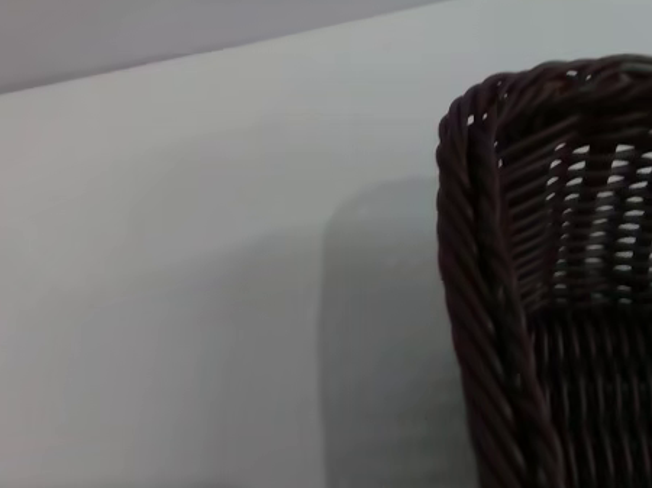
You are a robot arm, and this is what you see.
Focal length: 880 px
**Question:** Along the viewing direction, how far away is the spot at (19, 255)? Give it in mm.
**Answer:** 399 millimeters

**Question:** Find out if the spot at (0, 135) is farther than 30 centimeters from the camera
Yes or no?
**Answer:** yes

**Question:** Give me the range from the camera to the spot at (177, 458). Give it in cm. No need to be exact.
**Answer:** 36 centimeters

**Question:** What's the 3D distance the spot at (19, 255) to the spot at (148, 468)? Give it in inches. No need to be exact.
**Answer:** 5 inches

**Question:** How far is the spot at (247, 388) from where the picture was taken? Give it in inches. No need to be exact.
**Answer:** 15 inches

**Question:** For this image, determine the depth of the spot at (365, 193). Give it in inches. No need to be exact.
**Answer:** 17 inches

